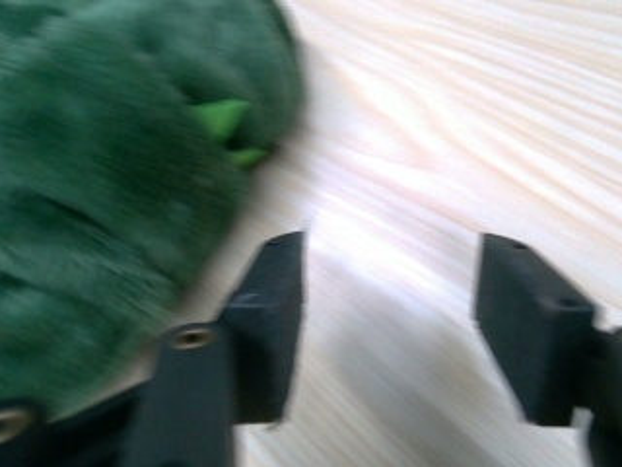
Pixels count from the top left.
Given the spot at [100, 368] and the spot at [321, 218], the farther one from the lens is the spot at [321, 218].
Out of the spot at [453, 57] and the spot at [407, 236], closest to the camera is the spot at [407, 236].
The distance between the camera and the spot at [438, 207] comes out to 14.0 cm.
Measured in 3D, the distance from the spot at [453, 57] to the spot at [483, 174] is 6.2 cm.
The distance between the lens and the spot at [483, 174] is 14.4 cm.
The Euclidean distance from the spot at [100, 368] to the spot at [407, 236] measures 9.2 cm.
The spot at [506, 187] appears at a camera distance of 14.0 cm.
